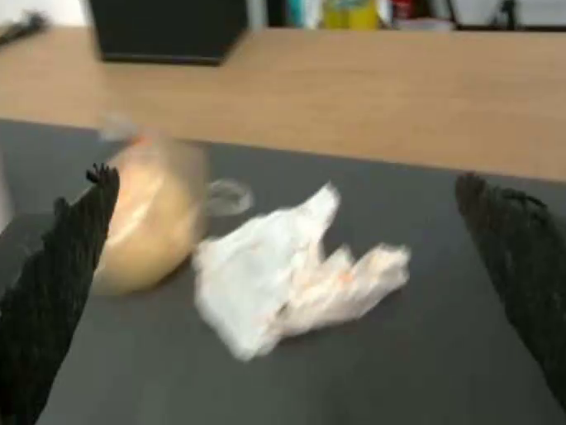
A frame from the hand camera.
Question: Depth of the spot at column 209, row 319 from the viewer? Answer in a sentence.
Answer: The z-distance from the camera to the spot at column 209, row 319 is 25.5 centimetres.

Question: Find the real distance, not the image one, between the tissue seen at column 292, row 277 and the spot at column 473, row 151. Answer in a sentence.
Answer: Between the tissue seen at column 292, row 277 and the spot at column 473, row 151, the distance is 19.9 centimetres.

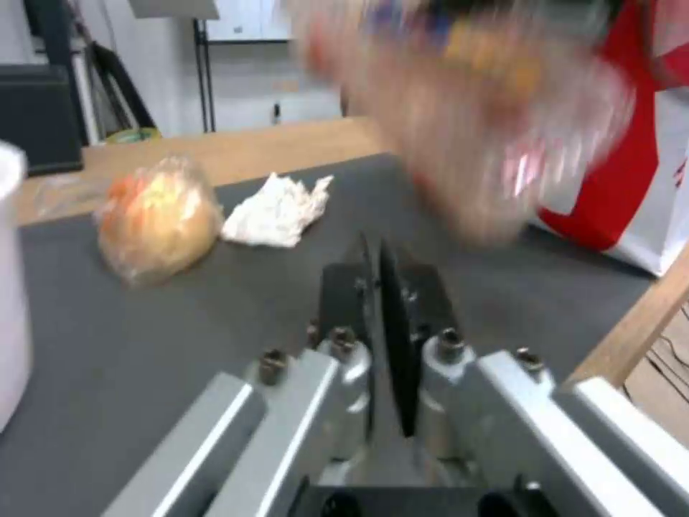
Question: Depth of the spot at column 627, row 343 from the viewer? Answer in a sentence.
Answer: The z-distance from the camera to the spot at column 627, row 343 is 25.8 centimetres.

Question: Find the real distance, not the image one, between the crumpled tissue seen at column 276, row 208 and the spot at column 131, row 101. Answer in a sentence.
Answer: Between the crumpled tissue seen at column 276, row 208 and the spot at column 131, row 101, the distance is 209.1 centimetres.

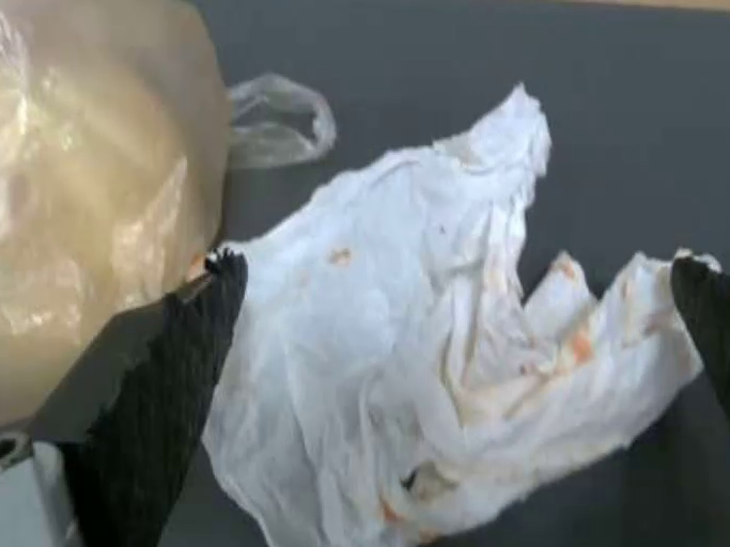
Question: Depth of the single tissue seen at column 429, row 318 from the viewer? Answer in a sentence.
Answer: The z-distance from the camera to the single tissue seen at column 429, row 318 is 11.5 centimetres.

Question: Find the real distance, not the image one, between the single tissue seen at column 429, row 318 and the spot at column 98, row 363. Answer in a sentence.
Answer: Between the single tissue seen at column 429, row 318 and the spot at column 98, row 363, the distance is 6.3 centimetres.

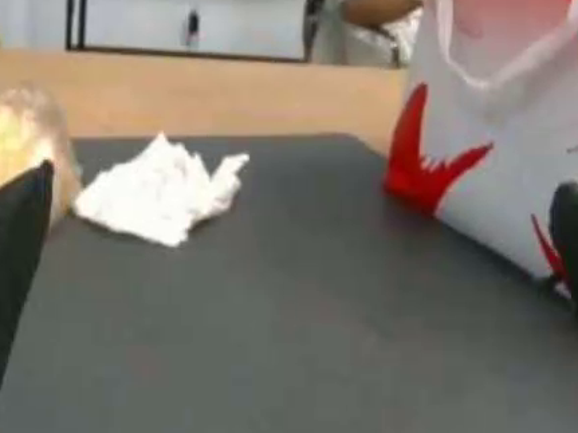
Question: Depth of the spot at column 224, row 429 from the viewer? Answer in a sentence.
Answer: The z-distance from the camera to the spot at column 224, row 429 is 30.0 centimetres.

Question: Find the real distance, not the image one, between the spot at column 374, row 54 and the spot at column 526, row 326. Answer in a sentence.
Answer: Between the spot at column 374, row 54 and the spot at column 526, row 326, the distance is 180.4 centimetres.

